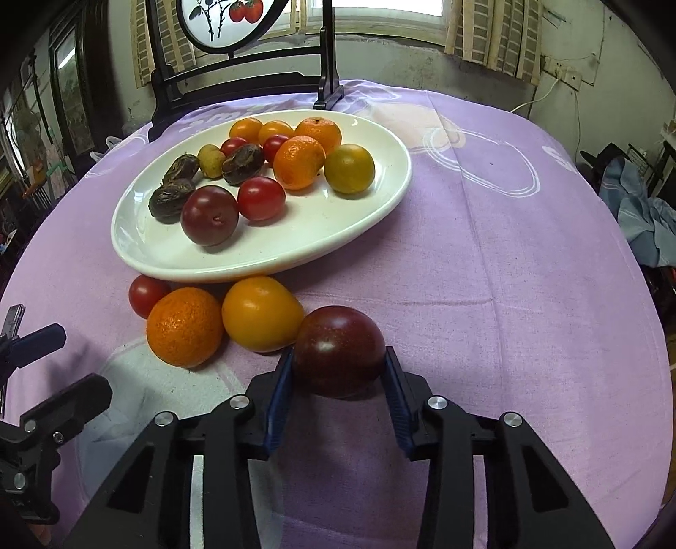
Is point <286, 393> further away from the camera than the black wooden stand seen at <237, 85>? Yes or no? No.
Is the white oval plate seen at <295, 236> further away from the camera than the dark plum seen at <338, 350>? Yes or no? Yes.
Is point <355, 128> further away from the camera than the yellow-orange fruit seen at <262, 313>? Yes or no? Yes.
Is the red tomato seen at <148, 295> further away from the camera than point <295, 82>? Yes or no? No.
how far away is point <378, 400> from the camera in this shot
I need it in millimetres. About 115 mm.
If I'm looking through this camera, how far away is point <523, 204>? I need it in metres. That's 0.19 m.
